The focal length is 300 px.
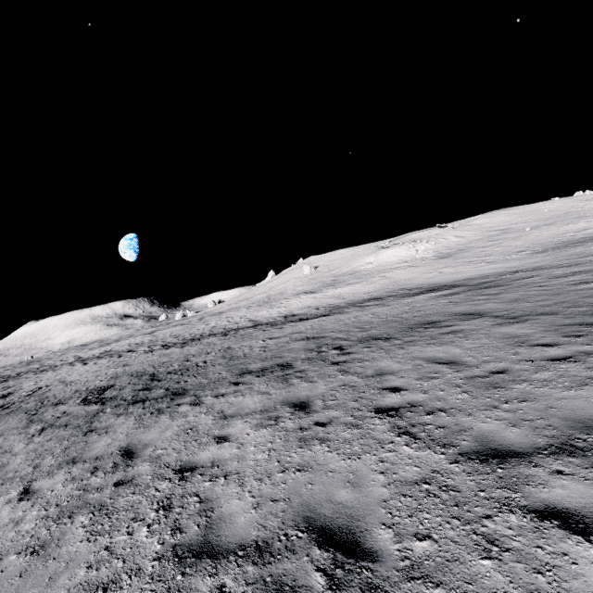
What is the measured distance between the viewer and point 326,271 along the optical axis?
211 feet

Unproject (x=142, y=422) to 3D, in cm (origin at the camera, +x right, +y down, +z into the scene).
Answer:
(-471, 383, 905)

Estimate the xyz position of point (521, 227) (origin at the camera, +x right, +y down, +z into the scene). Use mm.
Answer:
(34125, -10484, 45031)

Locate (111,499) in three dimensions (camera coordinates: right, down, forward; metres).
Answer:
(-3.31, 3.65, 5.32)

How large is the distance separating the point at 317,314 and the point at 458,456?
21398 millimetres

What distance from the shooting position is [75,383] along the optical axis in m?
20.1

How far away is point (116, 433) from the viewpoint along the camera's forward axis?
864 cm

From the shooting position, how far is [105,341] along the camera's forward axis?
73.7m

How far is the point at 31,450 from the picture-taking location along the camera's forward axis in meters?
8.90

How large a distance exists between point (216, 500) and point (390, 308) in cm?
1684

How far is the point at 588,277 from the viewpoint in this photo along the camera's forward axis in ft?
46.5

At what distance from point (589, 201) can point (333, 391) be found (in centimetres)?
7043

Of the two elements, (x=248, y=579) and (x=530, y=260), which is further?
(x=530, y=260)

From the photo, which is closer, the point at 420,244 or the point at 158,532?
the point at 158,532

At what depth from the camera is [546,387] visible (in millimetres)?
5516

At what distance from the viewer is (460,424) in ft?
16.5

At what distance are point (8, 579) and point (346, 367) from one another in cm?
795

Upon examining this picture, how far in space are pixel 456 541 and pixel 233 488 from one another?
10.6 ft

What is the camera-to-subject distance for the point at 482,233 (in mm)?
47906

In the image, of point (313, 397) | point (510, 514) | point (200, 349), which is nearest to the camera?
point (510, 514)

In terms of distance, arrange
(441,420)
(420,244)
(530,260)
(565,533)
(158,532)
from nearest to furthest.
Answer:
(565,533) → (158,532) → (441,420) → (530,260) → (420,244)

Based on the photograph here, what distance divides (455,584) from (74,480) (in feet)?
24.2
